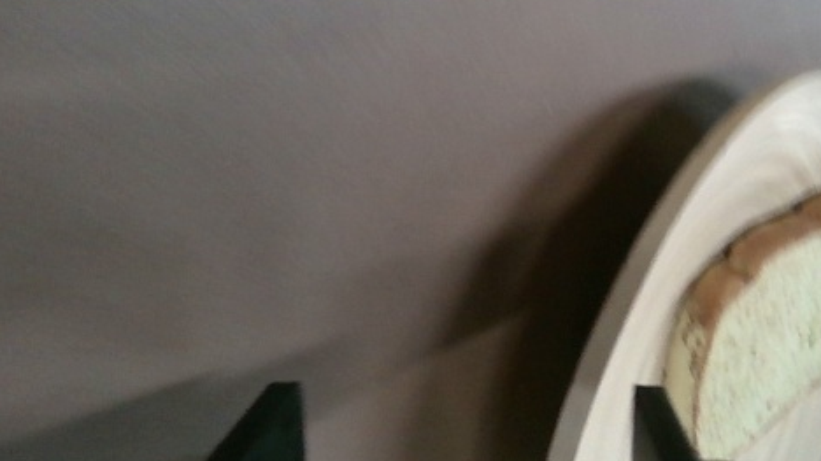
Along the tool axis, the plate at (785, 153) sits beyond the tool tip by 4 in.
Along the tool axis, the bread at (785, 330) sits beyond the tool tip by 5 in.
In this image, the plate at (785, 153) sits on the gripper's right.
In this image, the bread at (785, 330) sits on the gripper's right.
